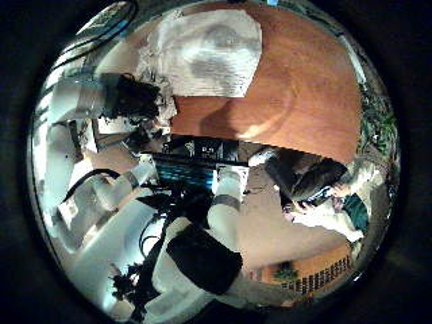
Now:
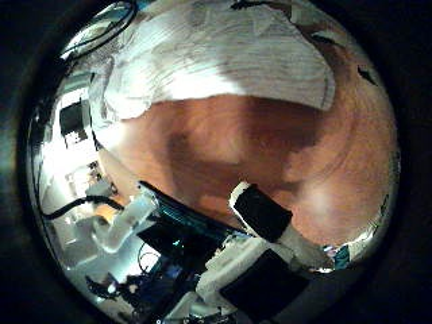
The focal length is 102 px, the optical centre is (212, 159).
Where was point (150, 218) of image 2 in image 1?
[148, 185]
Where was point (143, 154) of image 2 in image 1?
hidden
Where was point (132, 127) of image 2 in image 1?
hidden
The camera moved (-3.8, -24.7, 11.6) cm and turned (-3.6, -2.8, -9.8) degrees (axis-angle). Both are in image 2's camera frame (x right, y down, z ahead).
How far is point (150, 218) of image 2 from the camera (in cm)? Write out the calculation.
In image 1: (148, 185)
Lens distortion: too large to triangulate
Depth ≈ 43.4 cm
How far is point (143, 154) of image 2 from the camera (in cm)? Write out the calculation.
In image 1: hidden, so can't triangulate
Depth ≈ 21.9 cm
